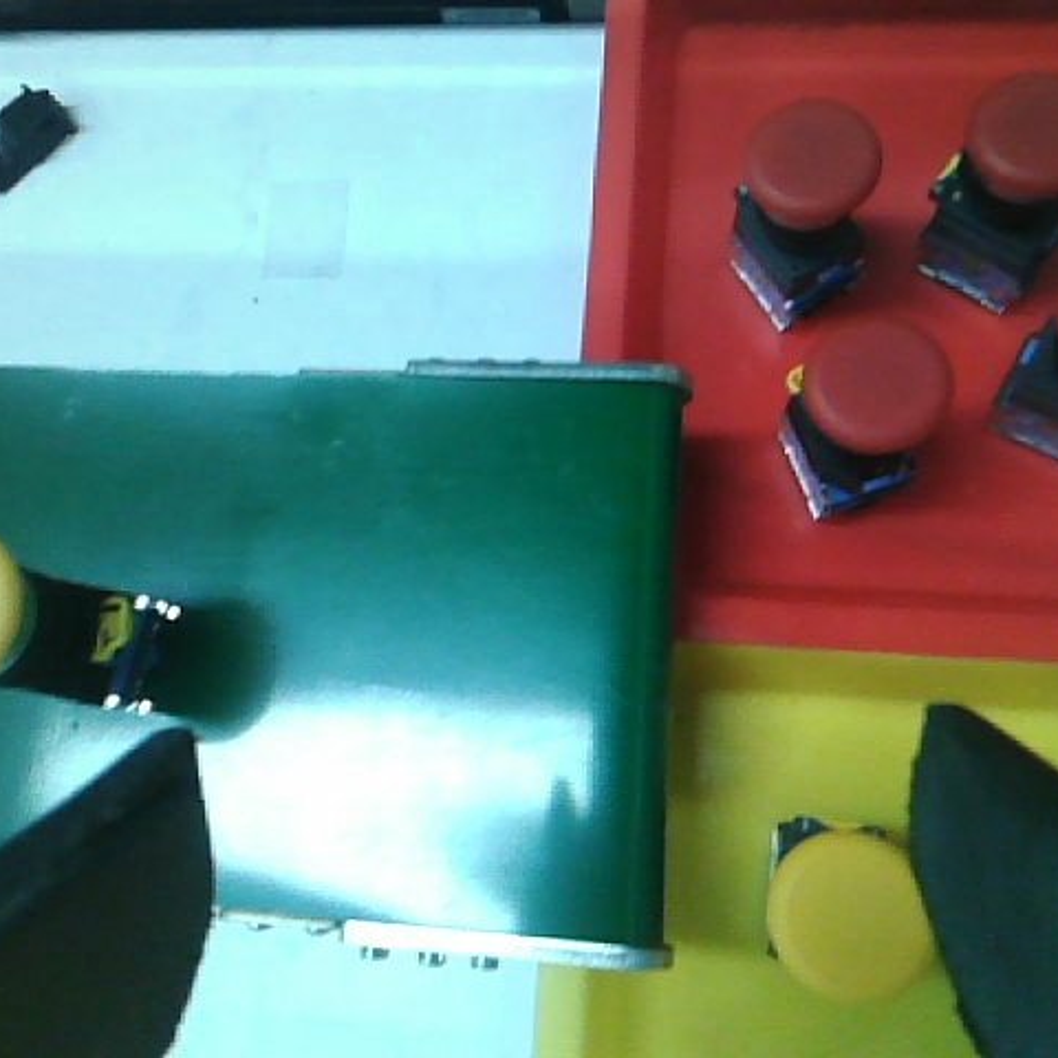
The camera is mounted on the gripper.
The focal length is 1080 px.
**Can you measure the red tray at [1010, 556] to the yellow tray at [785, 732]? (in meters) Round it.**
Approx. 0.09 m

**Do you know how wide the red button at [814, 153] is? (in meters) Round it.**
Approx. 0.04 m

**Give me the depth of the yellow tray at [785, 732]. (in meters) Round it.**
Approx. 0.34 m

